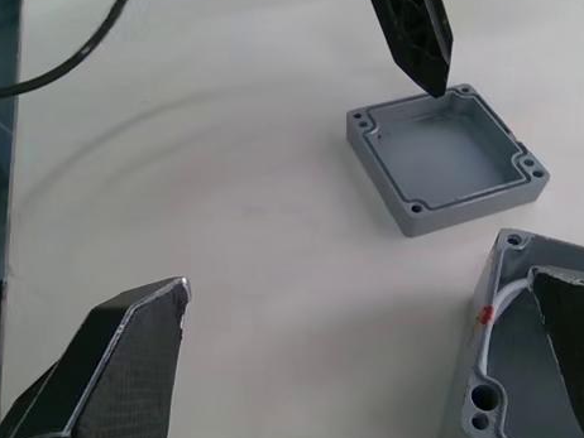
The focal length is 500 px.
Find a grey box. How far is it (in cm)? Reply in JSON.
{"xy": [445, 163], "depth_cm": 24.5}
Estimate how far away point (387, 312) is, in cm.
20.0
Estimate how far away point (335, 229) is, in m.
0.227
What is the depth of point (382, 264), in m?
0.214
